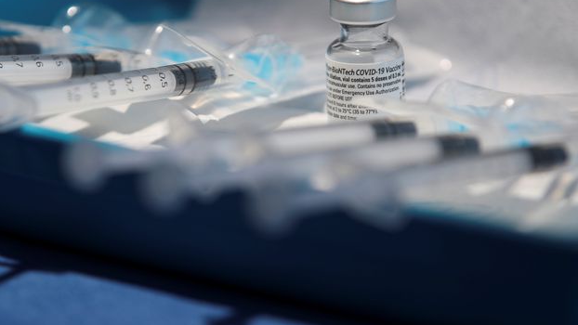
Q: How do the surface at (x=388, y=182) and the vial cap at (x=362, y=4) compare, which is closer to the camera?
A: the surface at (x=388, y=182)
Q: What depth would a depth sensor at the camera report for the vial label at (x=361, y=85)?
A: roughly 0.363 meters
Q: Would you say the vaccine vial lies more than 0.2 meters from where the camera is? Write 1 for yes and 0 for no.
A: 1
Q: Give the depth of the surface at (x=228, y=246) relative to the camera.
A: roughly 0.337 meters
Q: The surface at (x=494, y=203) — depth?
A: roughly 0.324 meters
